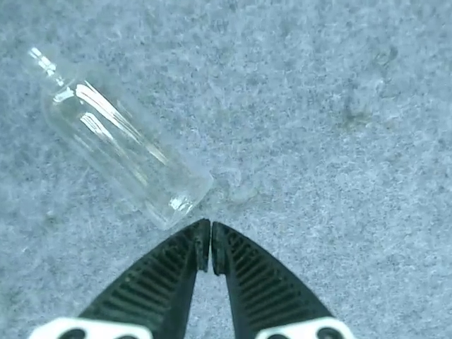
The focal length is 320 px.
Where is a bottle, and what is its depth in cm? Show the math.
Position in the image: (118, 134)
Edge pixels: (27, 52), (194, 205)
Size in the image = sqrt((194 - 27)**2 + (205 - 52)**2) = 226 px
Physical size ~ 13.0 cm
Depth = focal length * physical size / size in the image = 320 * 13.0 / 226 = 18.4 cm
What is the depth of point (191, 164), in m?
0.195
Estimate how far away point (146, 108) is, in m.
0.187
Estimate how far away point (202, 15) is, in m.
0.174
